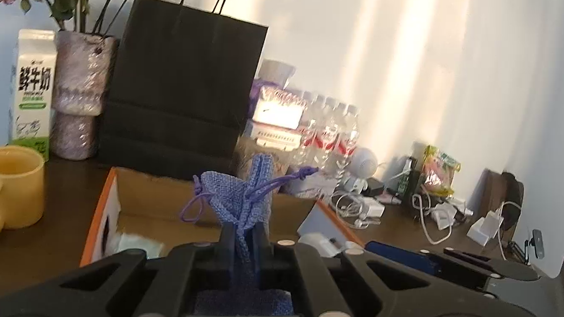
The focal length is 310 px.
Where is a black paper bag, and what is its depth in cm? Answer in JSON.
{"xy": [184, 70], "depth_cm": 54.6}
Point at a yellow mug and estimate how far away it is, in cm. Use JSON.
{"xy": [5, 163], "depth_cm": 34.4}
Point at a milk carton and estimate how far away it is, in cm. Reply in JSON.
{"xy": [32, 72], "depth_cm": 42.4}
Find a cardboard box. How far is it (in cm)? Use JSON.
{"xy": [135, 203], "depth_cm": 43.4}
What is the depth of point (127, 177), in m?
0.418
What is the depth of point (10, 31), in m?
0.518
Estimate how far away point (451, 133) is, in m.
0.895
